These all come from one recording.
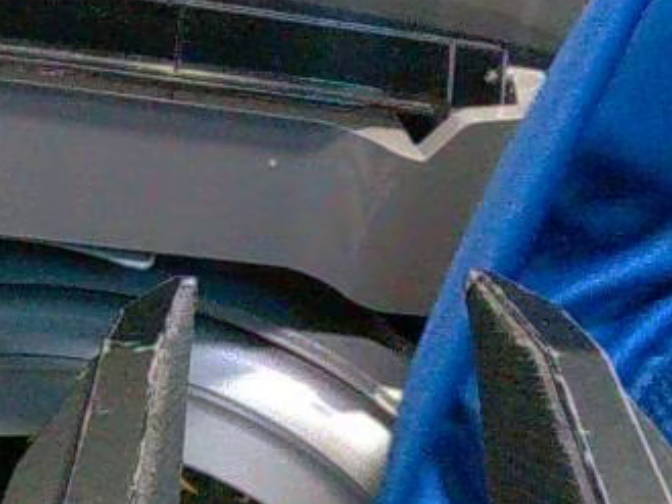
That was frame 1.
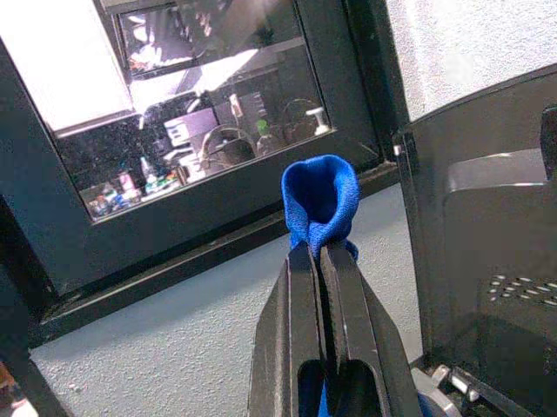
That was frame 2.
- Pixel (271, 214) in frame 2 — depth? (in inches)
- 21.4 inches
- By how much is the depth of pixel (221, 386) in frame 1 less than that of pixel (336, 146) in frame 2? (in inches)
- 7.9 inches
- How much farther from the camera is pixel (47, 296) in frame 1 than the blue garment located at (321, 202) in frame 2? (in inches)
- 8.2 inches
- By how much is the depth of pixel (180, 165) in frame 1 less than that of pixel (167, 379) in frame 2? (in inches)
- 8.8 inches
